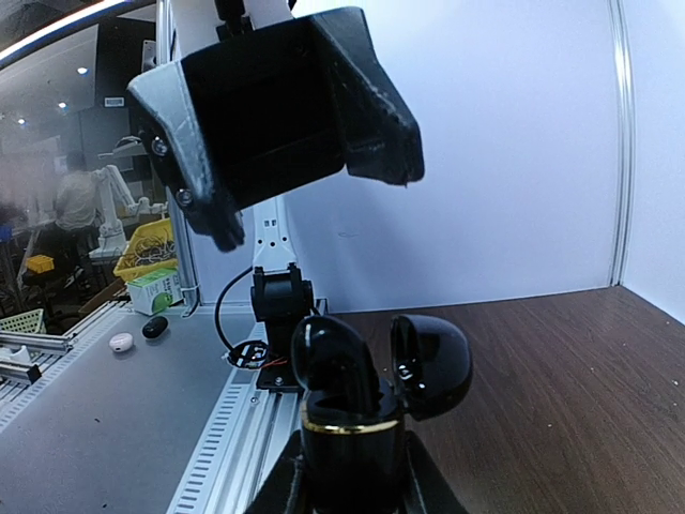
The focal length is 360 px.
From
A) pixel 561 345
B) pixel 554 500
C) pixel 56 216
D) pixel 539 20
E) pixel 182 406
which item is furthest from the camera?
pixel 56 216

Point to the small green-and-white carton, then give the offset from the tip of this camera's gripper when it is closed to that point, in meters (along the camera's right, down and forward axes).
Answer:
[162, 289], offset (-0.419, 0.023, 0.650)

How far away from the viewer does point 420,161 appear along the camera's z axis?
82 millimetres

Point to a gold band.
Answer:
[353, 428]

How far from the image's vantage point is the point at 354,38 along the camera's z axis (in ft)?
0.326

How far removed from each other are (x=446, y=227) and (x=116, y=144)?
802 mm

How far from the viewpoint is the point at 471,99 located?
0.645 m

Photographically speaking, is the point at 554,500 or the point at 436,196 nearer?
the point at 554,500

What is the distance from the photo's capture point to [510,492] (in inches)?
10.91

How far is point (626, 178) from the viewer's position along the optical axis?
66.6cm

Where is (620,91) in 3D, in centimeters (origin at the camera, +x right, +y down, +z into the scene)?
(63.2, -37.9, 61.8)

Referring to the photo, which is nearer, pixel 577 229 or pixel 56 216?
pixel 577 229

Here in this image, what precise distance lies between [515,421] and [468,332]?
0.757 feet

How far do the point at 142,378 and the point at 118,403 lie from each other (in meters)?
0.069

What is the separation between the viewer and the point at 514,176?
2.248ft

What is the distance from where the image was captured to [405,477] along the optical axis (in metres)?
0.072

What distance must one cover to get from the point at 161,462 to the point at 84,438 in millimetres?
133

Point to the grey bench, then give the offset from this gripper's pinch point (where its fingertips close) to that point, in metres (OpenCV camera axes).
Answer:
(117, 418), offset (-0.320, 0.171, 0.305)

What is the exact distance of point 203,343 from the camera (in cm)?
60.6

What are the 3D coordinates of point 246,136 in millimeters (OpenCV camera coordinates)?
(-40, -47, 137)
